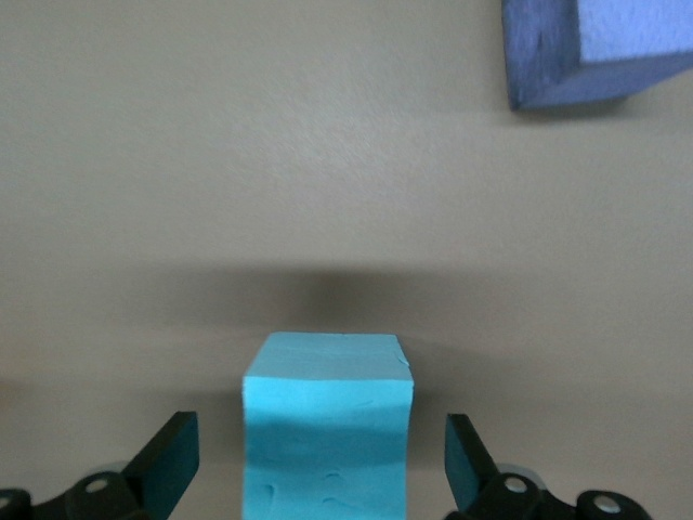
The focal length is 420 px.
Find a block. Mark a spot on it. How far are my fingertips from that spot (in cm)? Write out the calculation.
Where the fingertips would meet: at (323, 423), depth ~ 16.4 cm
Block: at (326, 395), depth ~ 14.9 cm
Forward = object depth - fingertip depth = 14.9 - 16.4 = -1.5 cm
Right of the fingertips ~ 0.2 cm
Down from the fingertips ~ -1.6 cm
Distance = sqrt(forward**2 + right**2 + down**2) = sqrt((-1.5)**2 + 0.2**2 + (-1.6)**2) = 2.2 cm
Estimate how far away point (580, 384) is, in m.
0.213
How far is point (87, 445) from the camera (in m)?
0.211
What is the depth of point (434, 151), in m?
0.198
